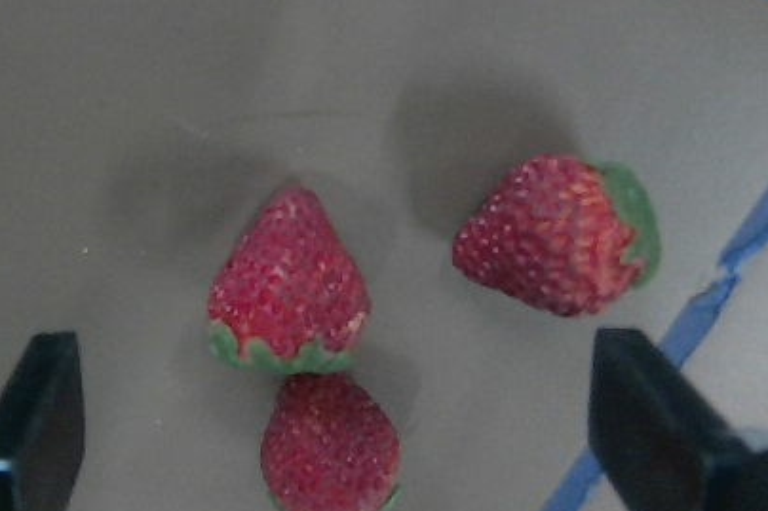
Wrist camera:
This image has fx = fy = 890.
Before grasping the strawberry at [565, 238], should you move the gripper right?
Yep.
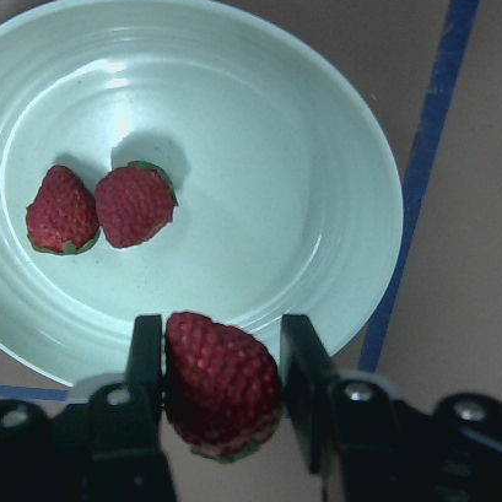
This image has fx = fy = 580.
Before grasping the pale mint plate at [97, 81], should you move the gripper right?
Nope.
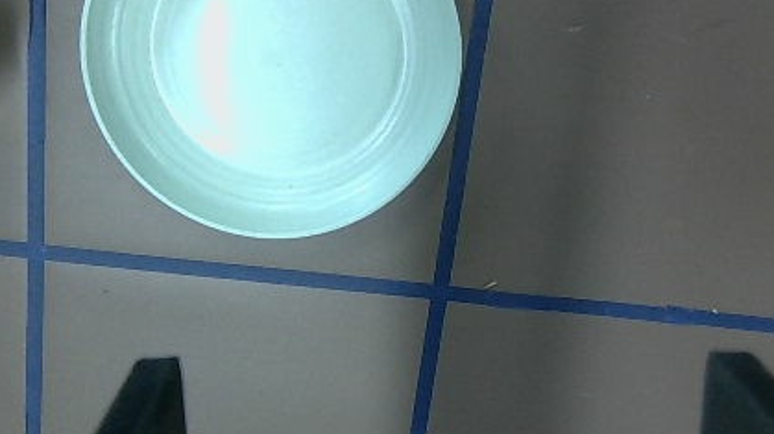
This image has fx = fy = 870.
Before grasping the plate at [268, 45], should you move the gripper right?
Nope.
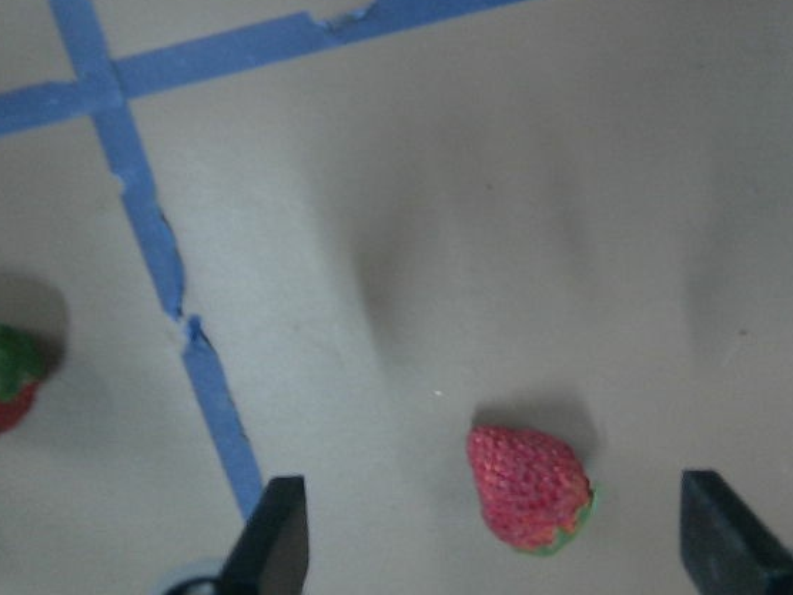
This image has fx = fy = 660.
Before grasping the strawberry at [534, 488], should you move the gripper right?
Yep.
